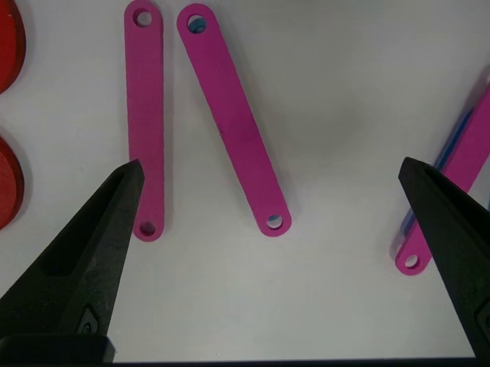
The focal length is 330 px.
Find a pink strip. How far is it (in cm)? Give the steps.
Location: (205, 45)
Endpoints: (217, 127), (251, 113)
Apparent size = √((251 - 217)² + (127 - 113)²) = 37 px
Real size ≈ 2.0 cm
Distance from the camera = focal length · real size / apparent size = 330 · 2.0 / 37 = 17.8 cm
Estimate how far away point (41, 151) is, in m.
0.184
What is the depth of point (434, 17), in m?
0.178
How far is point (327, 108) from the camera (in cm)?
18.7
